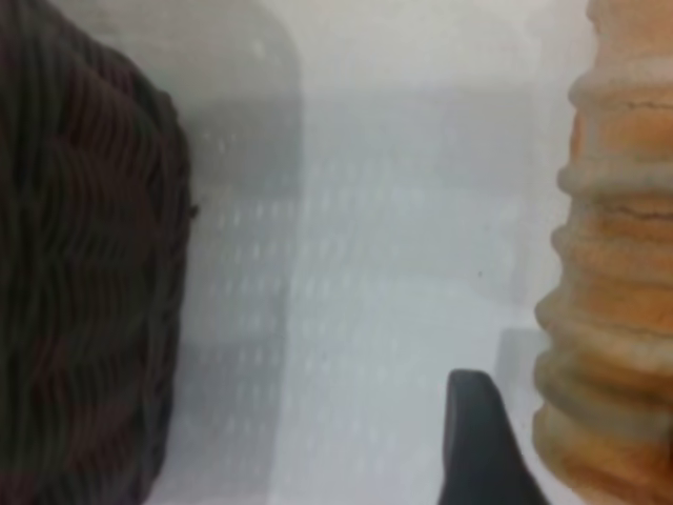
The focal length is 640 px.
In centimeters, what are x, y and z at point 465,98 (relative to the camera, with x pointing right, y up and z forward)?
(3.6, 4.3, 17.1)

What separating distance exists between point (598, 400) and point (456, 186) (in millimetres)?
72

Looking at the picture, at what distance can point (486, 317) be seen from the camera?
168 mm

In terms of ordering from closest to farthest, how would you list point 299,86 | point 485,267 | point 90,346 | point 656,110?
point 656,110 → point 90,346 → point 485,267 → point 299,86

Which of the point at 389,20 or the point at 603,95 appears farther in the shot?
the point at 389,20

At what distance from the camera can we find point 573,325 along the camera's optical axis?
12.5 centimetres

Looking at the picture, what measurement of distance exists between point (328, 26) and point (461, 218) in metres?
0.068

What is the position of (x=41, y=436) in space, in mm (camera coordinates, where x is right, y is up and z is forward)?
(-57, -35, 127)

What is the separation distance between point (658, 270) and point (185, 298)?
0.138 meters

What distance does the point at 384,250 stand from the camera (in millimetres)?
179

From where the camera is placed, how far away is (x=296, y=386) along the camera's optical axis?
0.621 ft

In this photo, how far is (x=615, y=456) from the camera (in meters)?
0.114

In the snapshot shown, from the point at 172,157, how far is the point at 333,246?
0.179ft

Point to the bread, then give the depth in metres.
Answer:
(614,263), 0.120 metres

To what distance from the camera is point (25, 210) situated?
0.120 metres

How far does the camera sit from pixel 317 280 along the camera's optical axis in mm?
187

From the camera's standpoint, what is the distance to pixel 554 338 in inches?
5.10

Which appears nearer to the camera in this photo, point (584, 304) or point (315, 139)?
point (584, 304)
